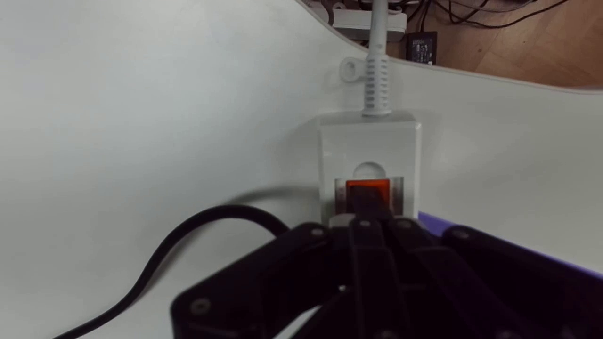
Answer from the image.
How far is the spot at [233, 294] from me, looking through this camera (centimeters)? 9.0
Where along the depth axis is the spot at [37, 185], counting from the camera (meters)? 0.228
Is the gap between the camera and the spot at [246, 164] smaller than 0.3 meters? yep
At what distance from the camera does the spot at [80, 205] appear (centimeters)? 23.1
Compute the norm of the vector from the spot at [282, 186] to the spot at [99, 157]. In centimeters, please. 11.7
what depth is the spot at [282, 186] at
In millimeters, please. 218
